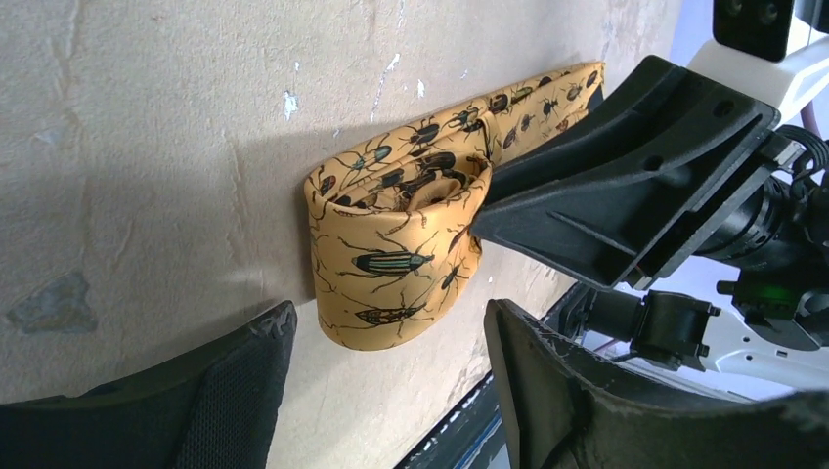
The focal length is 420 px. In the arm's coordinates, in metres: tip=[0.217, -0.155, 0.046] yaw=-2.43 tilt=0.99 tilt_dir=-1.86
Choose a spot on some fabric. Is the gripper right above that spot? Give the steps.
Fabric: at (395, 194)
Spot straight below the gripper: (385, 304)
Error right in the image: about 0.030 m
Error up in the image: about 0.031 m
Image right, in the arm's axes = (cos(yaw), sin(yaw)) = (cos(-2.43), sin(-2.43)) = (-0.757, -0.653)
Image up, in the arm's axes = (-sin(yaw), cos(yaw)) = (0.653, -0.757)
Move = error right * image right + error up * image up = 0.030 * (-0.757, -0.653) + 0.031 * (0.653, -0.757) = (-0.002, -0.043) m
Goal = tip + move = (0.217, -0.155) + (-0.002, -0.043) = (0.215, -0.198) m
Length of the move = sqrt((-0.002)^2 + (-0.043)^2) = 0.043 m
Lined up (within 0.02 m)? 0.043 >= 0.02, so no
